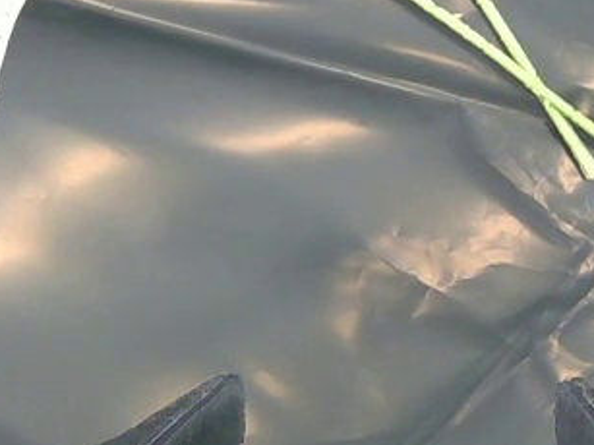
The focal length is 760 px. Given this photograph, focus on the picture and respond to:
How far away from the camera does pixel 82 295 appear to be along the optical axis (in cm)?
33.6

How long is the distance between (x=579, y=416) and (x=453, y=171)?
22.1 cm

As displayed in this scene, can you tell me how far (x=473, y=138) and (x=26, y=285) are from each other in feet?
0.655

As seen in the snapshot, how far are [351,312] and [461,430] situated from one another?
7.5 centimetres

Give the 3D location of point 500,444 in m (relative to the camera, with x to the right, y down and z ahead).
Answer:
(0.093, 0.102, 0.335)

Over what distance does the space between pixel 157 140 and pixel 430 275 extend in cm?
13.0

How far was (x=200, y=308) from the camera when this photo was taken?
0.336 m

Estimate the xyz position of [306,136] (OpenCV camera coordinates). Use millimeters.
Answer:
(5, -36, 335)

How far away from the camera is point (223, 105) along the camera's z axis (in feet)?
1.099

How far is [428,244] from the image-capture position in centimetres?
33.5

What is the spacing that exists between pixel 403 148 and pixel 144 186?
0.364ft

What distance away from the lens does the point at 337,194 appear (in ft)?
1.100

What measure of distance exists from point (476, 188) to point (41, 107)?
0.185m

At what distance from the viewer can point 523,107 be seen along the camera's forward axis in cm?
33.4

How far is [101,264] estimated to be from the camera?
0.336m

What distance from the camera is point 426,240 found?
0.335 metres

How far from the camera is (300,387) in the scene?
336 mm

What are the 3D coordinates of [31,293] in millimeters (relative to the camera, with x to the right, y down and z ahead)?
(-109, 30, 336)
